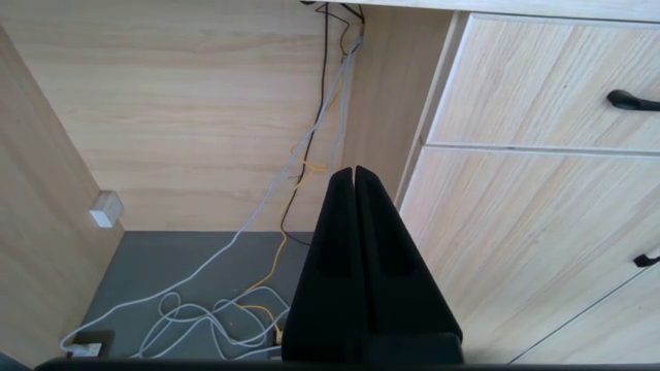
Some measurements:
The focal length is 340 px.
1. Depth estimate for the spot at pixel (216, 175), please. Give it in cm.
Looks like 104.0 cm.
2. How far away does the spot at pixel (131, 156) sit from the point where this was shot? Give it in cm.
Depth: 97.2 cm.
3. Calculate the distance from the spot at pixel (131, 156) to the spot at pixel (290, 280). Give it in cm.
Approximately 60.9 cm.
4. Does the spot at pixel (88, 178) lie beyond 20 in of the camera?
yes
